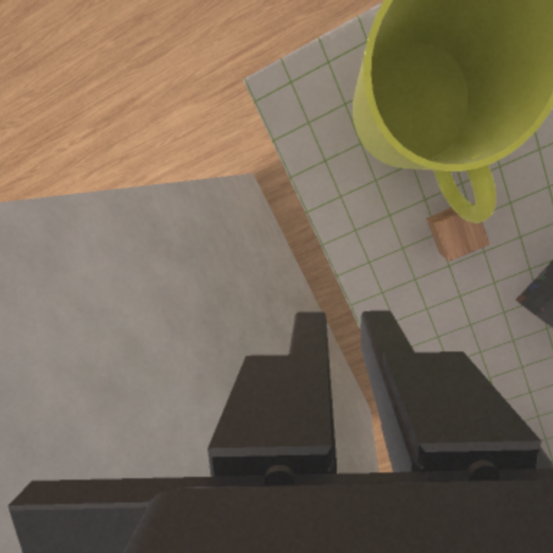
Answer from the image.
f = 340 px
What is the depth gap between the gripper fingertips and the mug @ [460, 87], along the approach direction only, in inches? Digits only. 5.0
What's the fingertip-to-target distance if the target is the block @ [455, 234], in inches? Digits only. 5.7
I need to center on the mug @ [460, 87]. Shift left or right? right
So how far away from us is the spot at [127, 208] in this picture, in inches? Digits only. 17.6
how far should the hand go to the side and up or down to be in front of the spot at [127, 208]
(in inches) Digits only. Positive means left and down. [10.1, -1.1]
